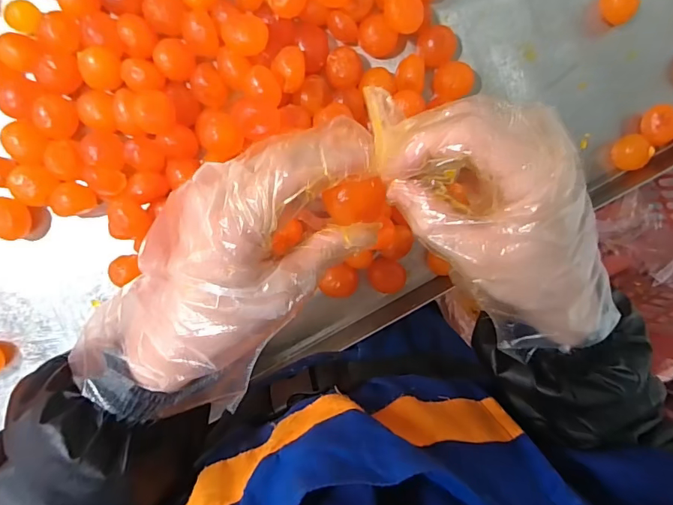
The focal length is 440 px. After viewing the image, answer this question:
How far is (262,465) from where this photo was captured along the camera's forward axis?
0.754ft

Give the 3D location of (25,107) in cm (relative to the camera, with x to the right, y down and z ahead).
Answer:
(-23.2, -10.8, 35.7)

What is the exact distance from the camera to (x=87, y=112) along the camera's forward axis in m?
0.36

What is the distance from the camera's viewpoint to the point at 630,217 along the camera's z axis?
750mm

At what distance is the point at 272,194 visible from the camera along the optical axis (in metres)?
0.19

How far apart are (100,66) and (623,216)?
804mm

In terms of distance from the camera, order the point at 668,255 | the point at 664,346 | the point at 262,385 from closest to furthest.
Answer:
the point at 262,385
the point at 664,346
the point at 668,255

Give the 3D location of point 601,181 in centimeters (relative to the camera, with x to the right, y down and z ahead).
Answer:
(25.1, -6.6, 40.2)

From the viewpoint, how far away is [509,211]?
0.18m

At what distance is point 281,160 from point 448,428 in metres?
0.18

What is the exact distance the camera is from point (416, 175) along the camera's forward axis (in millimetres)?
186

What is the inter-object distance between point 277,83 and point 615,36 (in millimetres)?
305

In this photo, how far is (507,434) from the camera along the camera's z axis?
26.1cm

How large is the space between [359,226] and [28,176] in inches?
11.47

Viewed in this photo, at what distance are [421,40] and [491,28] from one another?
0.07 metres

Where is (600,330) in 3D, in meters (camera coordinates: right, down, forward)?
(0.140, 0.041, 0.222)

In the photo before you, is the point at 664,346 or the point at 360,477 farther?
the point at 664,346

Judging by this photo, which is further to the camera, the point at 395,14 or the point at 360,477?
the point at 395,14

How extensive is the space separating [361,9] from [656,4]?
0.884ft

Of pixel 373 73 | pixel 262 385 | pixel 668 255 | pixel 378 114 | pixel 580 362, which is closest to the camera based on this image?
pixel 378 114

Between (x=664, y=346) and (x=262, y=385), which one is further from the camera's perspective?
(x=664, y=346)

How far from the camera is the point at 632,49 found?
387 millimetres

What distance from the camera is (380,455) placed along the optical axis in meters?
0.20
